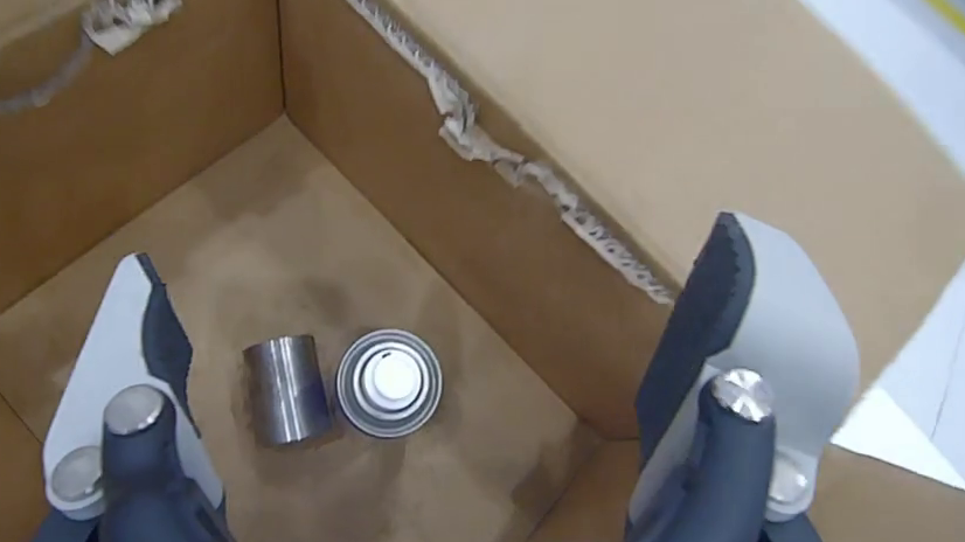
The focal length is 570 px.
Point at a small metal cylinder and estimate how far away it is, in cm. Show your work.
Pixel: (287, 391)
Edge pixels: (278, 337), (298, 444)
Size in pixels = √((298 − 278)² + (444 − 337)²) = 109 px
Physical size ≈ 5.3 cm
Distance from the camera = focal length × physical size ÷ size in pixels = 570 × 5.3 ÷ 109 = 27.7 cm
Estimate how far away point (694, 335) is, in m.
0.093
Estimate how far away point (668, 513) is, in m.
0.074
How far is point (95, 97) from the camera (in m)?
0.234
